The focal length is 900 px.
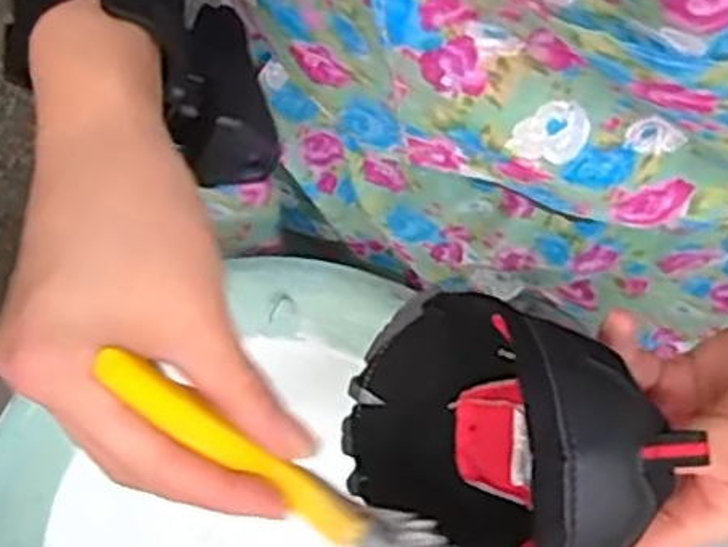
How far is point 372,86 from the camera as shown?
0.30 m

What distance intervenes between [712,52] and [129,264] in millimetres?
154

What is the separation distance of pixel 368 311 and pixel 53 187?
247 mm

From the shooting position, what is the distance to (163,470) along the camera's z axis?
0.26 meters

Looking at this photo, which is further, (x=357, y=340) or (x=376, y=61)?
(x=357, y=340)

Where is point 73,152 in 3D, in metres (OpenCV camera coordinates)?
(-0.085, -0.036, 0.256)

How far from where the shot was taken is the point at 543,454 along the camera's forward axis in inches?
12.29

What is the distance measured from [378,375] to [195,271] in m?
0.17

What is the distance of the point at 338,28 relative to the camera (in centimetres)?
28.4

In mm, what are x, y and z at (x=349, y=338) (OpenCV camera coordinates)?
(-8, 34, 473)

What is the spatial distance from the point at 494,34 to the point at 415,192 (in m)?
0.15

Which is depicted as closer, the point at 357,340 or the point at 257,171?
the point at 257,171

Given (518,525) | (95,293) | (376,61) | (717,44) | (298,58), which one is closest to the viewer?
(717,44)

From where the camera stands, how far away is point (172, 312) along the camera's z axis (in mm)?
253

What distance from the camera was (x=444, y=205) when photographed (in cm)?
41.6

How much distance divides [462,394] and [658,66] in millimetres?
192

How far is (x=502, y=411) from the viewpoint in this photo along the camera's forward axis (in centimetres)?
37.4

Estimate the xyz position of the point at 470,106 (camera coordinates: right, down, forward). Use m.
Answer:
(0.032, -0.051, 0.285)

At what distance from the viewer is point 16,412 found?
453 mm

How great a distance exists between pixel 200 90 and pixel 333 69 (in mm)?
46

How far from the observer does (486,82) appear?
11.01 inches

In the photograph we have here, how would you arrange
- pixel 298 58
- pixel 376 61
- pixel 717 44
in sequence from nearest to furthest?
pixel 717 44 → pixel 376 61 → pixel 298 58

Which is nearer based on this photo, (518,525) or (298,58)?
(298,58)
